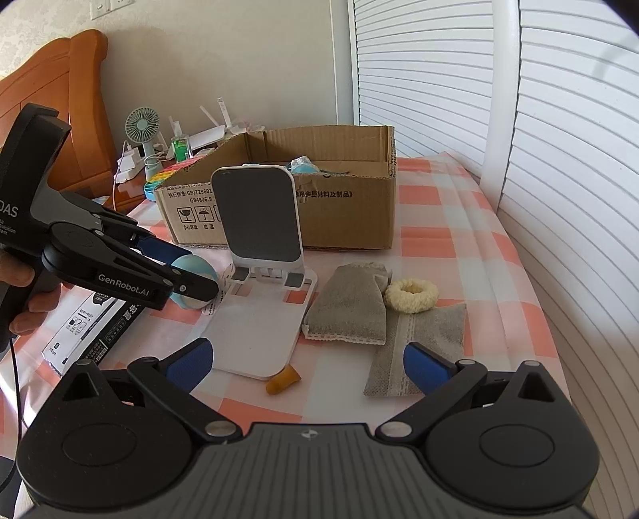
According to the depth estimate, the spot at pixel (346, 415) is 6.6 inches from the camera.
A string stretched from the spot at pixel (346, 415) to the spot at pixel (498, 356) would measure 4.6 inches.
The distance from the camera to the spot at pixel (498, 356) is 7.0 inches.
